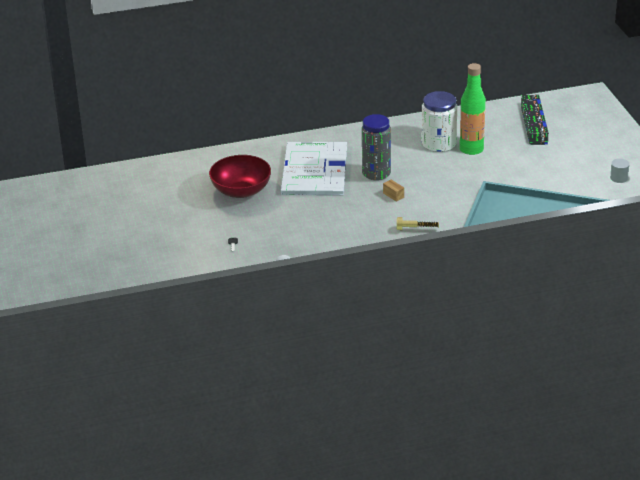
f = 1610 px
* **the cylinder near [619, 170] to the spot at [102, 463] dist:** 4.7 ft.
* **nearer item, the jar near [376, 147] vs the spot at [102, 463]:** The spot at [102, 463].
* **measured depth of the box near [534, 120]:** 13.2 ft.
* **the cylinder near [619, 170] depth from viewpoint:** 12.5 ft.
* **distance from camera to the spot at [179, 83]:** 19.7 ft.
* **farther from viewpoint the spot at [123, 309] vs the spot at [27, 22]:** The spot at [27, 22].
